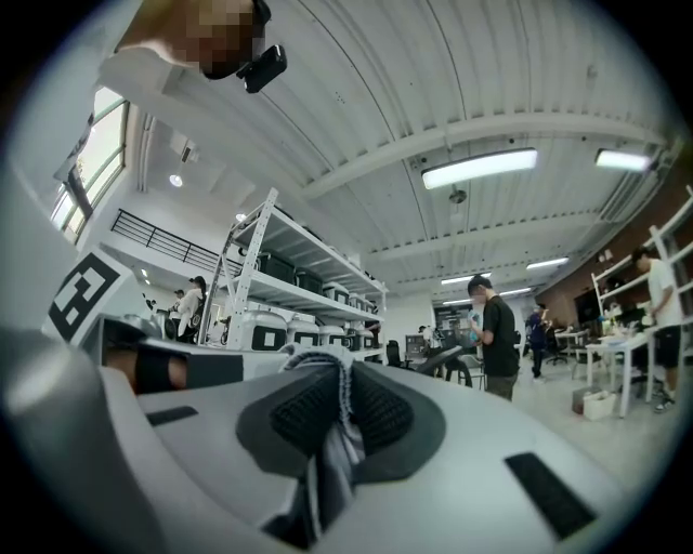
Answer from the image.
distance from camera to the surface at (321, 206) in feet? Reply in plain English. Answer: The depth is 7 ft.
How far does the surface at (480, 243) lie from the point of view of this shot in feet? Reply in plain English. Answer: It's about 9 ft away.
distance from camera to the surface at (406, 271) in feet? Reply in plain English. Answer: The surface at (406, 271) sits about 14 ft away.
Estimate how far from the lens the surface at (341, 248) is. [feet] Reply in plain English. Answer: It's roughly 10 ft from the lens.
From where the camera stands, is the surface at (390, 239) or the surface at (267, 144) closer? Reply in plain English. Answer: The surface at (267, 144) sits closer.
i need the depth for the surface at (448, 319)
[feet] Reply in plain English. Answer: Looks like 18 ft.
